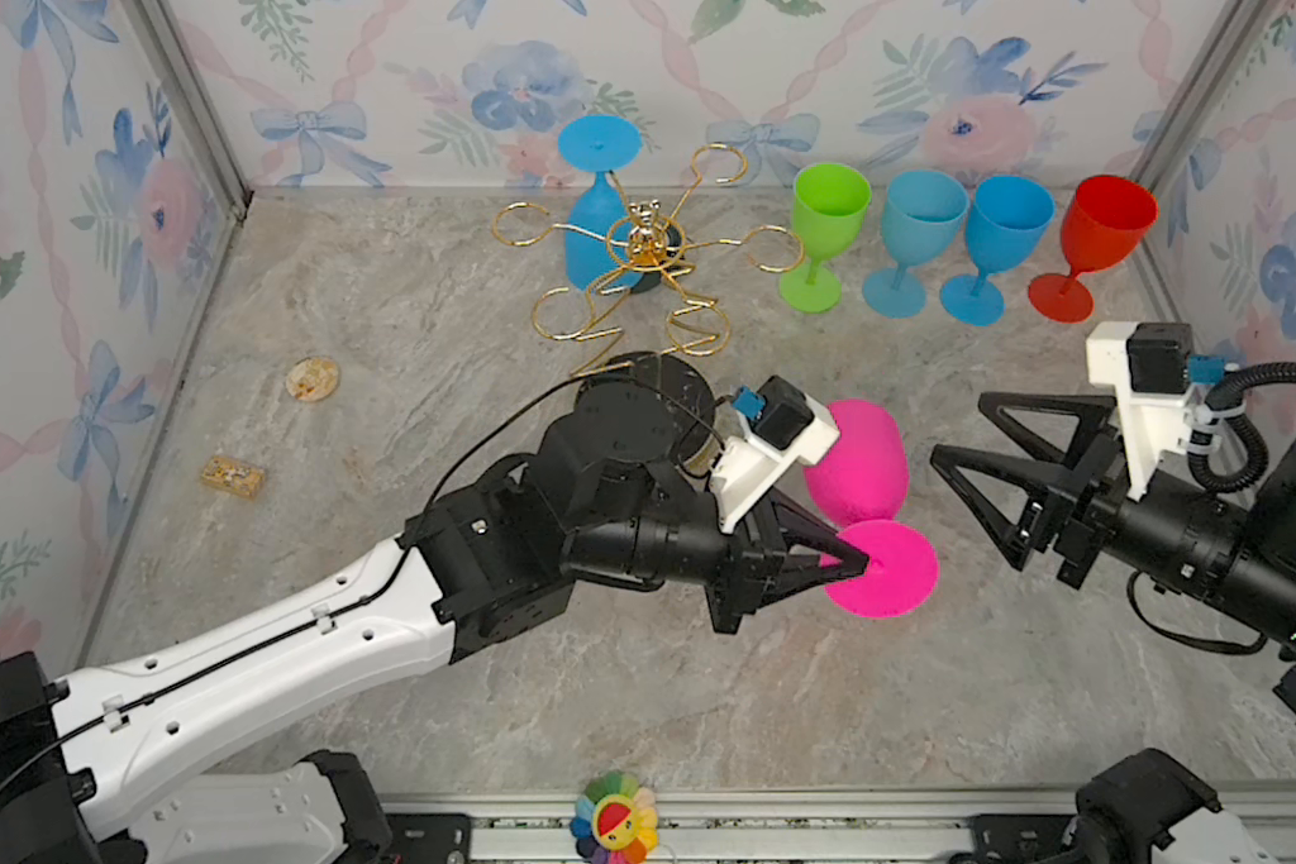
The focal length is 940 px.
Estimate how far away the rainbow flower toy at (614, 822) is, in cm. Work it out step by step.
Endpoints: (582, 790), (647, 855)
Real size: about 7.1 cm
Apparent size = sqrt((647 - 582)^2 + (855 - 790)^2) = 92 px
Depth = focal length * real size / apparent size = 940 * 7.1 / 92 = 72.5 cm
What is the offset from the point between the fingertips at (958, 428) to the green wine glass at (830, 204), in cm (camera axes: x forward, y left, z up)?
41.1, -0.5, 17.9
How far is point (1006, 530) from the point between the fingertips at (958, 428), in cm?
7.3
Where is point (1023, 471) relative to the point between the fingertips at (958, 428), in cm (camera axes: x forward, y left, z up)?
-7.3, -1.1, -1.3
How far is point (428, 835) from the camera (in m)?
0.769
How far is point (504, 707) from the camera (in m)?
0.839
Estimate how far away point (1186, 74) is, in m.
1.125
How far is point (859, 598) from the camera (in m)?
0.615
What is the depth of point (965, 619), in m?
0.890
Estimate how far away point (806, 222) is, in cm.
100.9
